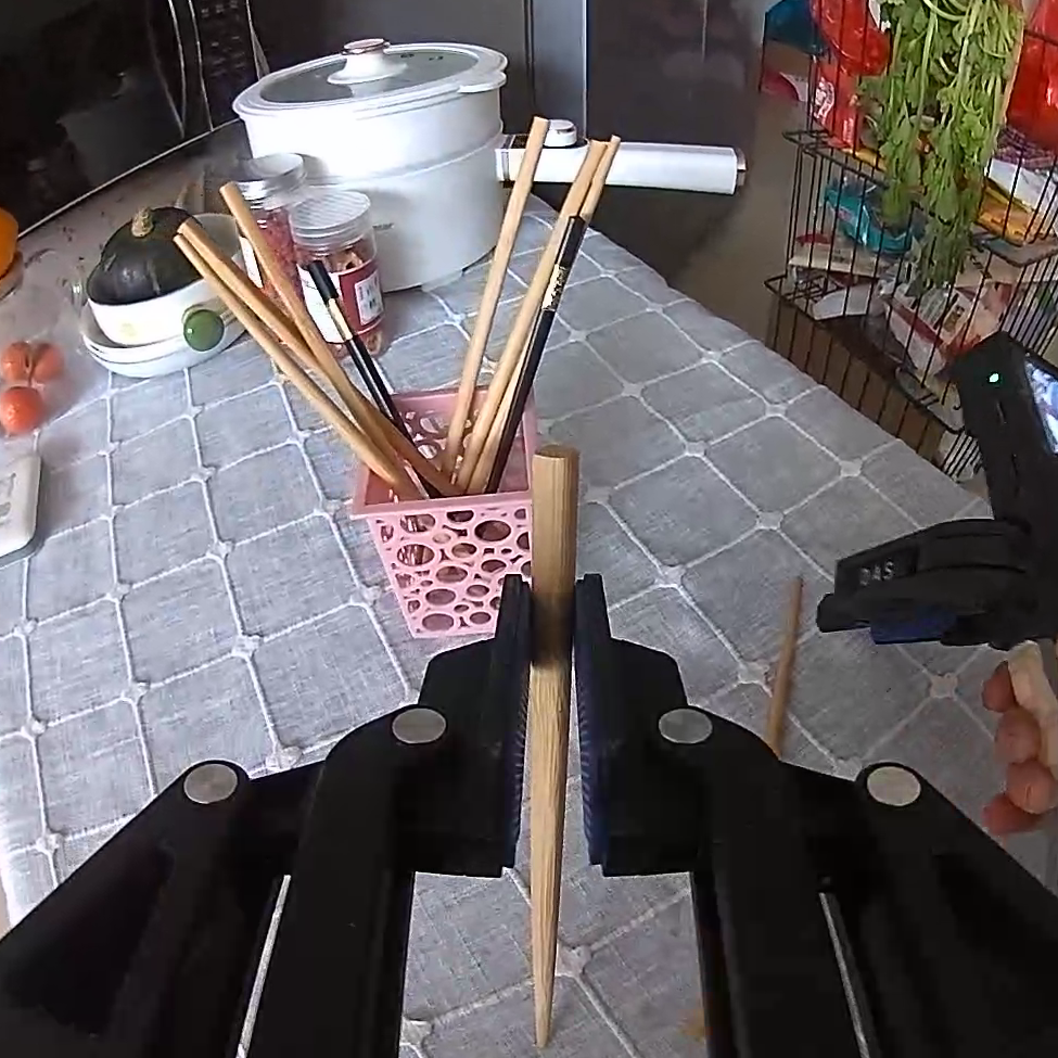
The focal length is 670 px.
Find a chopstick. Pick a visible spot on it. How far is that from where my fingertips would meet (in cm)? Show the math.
Where the fingertips would meet: at (554, 608), depth ≈ 13.1 cm
Chopstick: at (523, 373), depth ≈ 29.2 cm
Ahead = object depth - fingertip depth = 29.2 - 13.1 = 16.1 cm
Right of the fingertips ≈ -1.4 cm
Down from the fingertips ≈ -6.1 cm
Total distance = √(ahead² + right² + down²) = √(16.1² + (-1.4)² + (-6.1)²) = 17.3 cm
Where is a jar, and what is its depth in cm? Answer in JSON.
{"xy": [330, 226], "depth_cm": 40.8}
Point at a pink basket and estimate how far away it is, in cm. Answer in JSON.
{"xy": [450, 555], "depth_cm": 28.0}
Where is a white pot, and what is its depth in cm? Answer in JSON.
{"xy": [403, 123], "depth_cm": 44.3}
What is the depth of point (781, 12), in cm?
211.8
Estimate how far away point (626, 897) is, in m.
0.222
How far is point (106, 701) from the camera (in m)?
0.278
